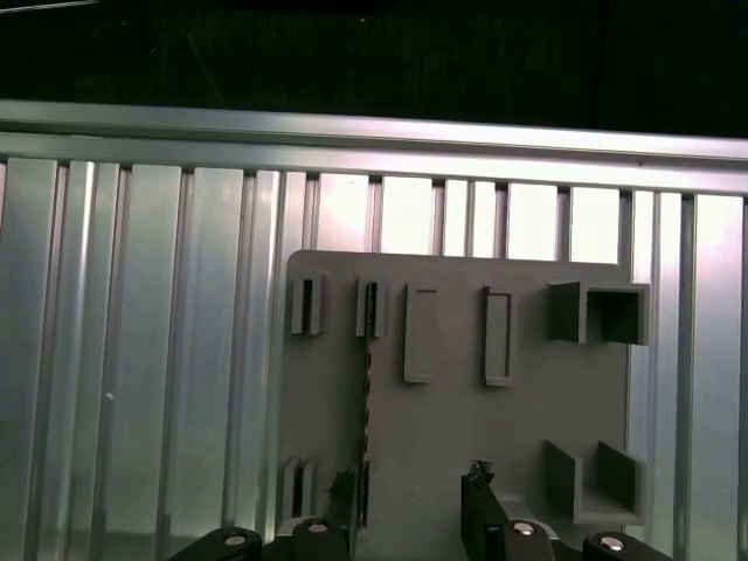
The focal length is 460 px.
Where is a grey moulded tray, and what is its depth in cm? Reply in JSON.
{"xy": [497, 365], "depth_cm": 27.1}
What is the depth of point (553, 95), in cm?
109.3
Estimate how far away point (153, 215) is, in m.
0.29
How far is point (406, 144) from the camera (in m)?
0.29
